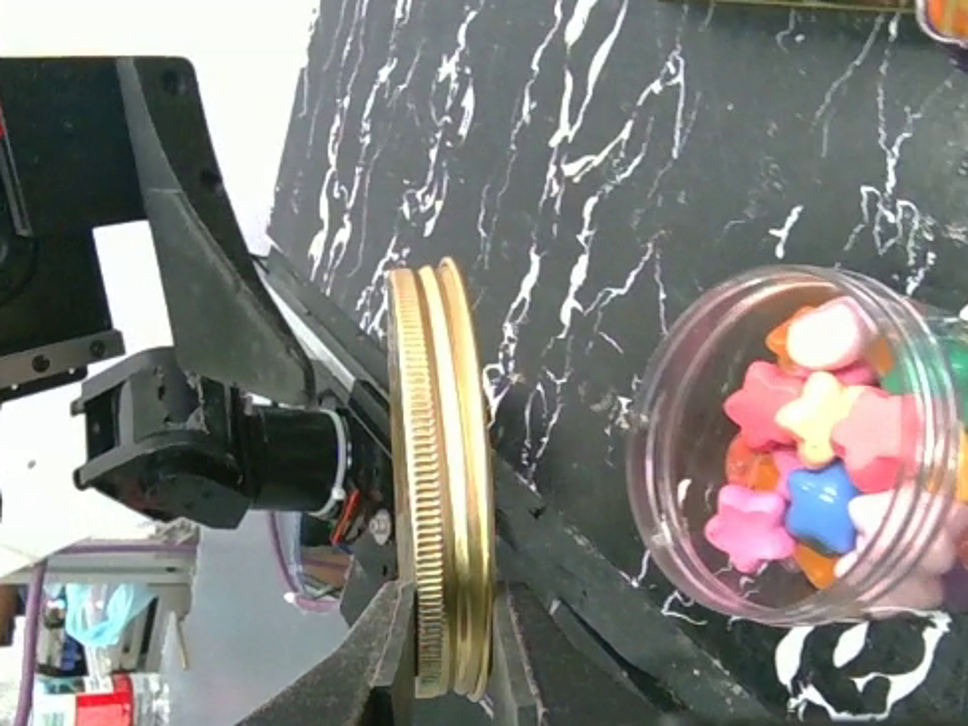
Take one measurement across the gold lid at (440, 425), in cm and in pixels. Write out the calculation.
Actual size ≈ 7.1 cm
Edge pixels: (430, 268), (458, 693)
Apparent size = √((458 - 430)² + (693 - 268)²) = 426 px
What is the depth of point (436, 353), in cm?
13.7
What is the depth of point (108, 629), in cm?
83.3
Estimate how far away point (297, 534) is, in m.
0.58
